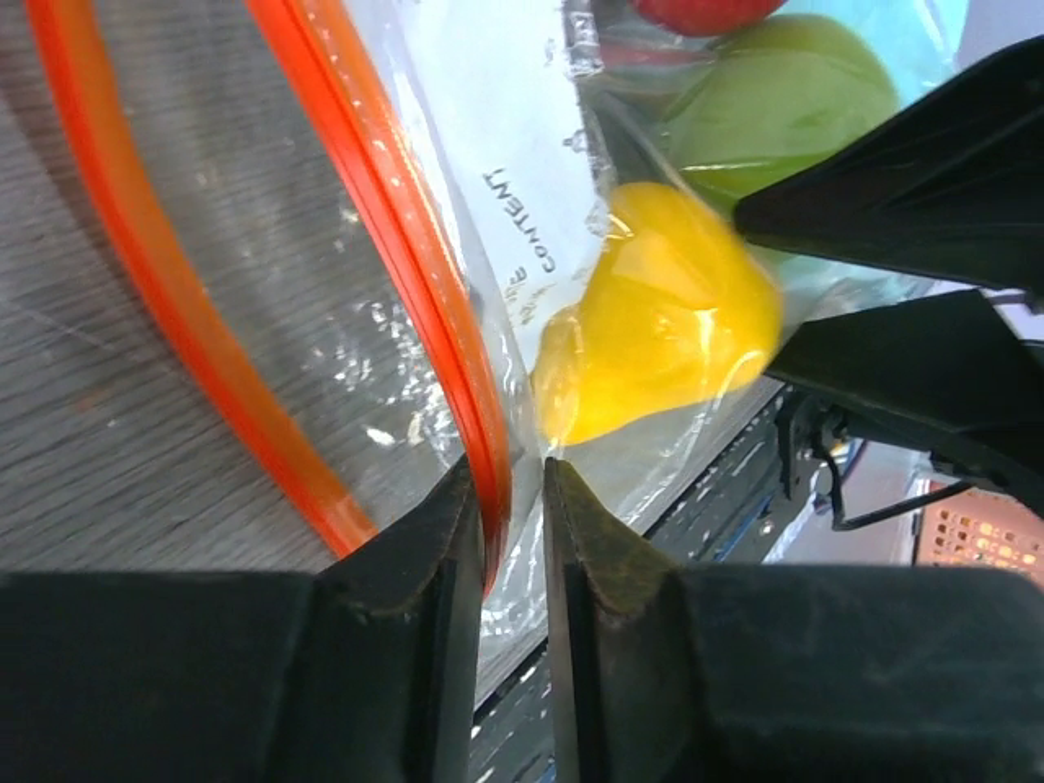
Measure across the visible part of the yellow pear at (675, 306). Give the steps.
Real size ≈ 6.7 cm
Edge pixels: (614, 429), (720, 219)
Size in pixels = sqrt((720 - 614)^2 + (429 - 219)^2) = 235 px
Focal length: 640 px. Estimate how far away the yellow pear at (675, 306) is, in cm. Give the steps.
Distance = focal length * real size / size in pixels = 640 * 6.7 / 235 = 18.2 cm
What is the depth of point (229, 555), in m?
0.152
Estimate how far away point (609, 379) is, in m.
0.179
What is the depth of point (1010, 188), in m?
0.144
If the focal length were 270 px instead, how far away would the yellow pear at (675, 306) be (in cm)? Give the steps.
Distance = focal length * real size / size in pixels = 270 * 6.7 / 235 = 7.7 cm
